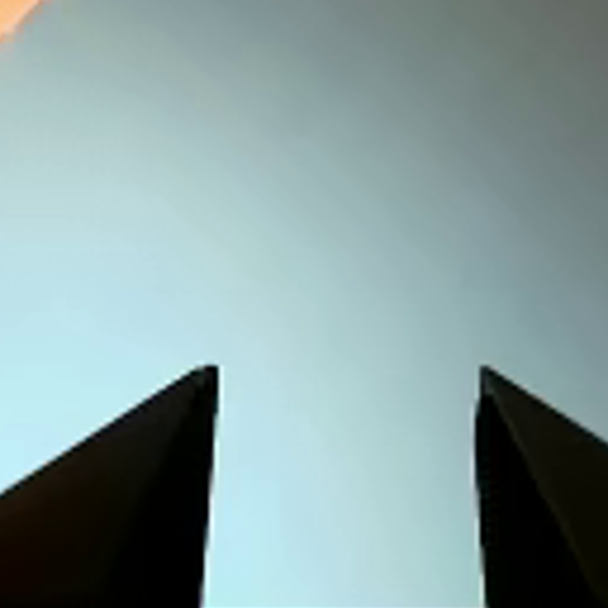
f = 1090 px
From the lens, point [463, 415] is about 522 millimeters away.
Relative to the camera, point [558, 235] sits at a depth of 561 millimeters.
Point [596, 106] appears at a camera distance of 587 millimeters.
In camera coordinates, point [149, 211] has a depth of 506 millimeters.
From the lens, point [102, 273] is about 492 millimeters away.
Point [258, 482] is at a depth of 487 millimeters.
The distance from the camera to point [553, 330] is 546 millimeters.
